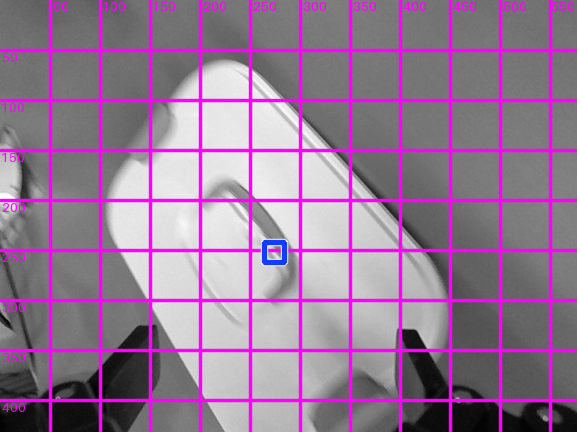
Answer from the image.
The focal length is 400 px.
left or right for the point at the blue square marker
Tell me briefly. Left!
